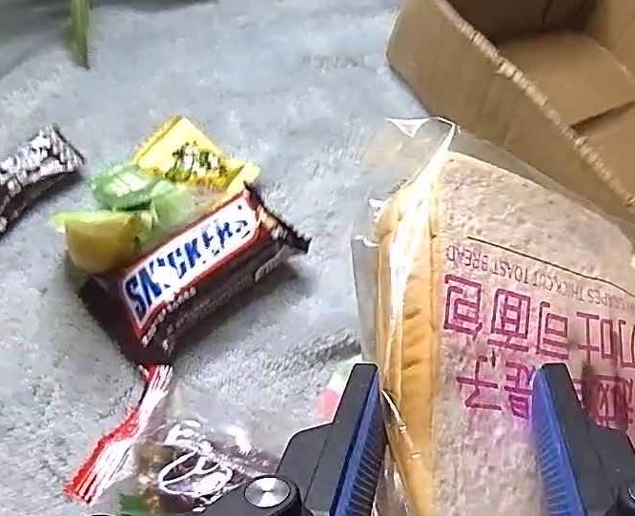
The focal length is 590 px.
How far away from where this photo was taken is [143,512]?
156mm

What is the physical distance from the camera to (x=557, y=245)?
135 millimetres

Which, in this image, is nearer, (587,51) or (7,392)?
(7,392)

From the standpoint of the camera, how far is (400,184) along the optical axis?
0.138m

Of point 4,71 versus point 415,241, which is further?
point 4,71

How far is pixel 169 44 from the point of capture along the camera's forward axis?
0.279 meters

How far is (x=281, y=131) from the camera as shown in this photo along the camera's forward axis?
0.851 feet

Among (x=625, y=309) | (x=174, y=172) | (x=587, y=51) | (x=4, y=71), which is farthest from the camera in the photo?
(x=587, y=51)

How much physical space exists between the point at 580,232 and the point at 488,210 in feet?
0.100

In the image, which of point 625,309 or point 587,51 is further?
point 587,51

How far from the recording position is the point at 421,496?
4.02 inches

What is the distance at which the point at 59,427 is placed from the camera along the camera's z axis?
180mm

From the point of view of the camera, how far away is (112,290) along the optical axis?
19.9 centimetres

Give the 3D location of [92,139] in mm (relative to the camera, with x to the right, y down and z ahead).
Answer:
(-101, -49, 241)

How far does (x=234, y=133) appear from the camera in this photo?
0.836ft

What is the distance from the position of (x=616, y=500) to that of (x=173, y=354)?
0.518 ft

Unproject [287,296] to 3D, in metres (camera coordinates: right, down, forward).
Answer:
(-0.011, 0.014, 0.217)

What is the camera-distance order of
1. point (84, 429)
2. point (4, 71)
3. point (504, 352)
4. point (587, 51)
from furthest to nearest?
1. point (587, 51)
2. point (4, 71)
3. point (84, 429)
4. point (504, 352)

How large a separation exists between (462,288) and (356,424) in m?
0.038

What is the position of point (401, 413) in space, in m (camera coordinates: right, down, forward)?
(0.015, 0.029, 0.107)

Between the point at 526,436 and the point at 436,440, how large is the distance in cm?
2.1

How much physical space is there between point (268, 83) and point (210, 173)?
0.069 meters
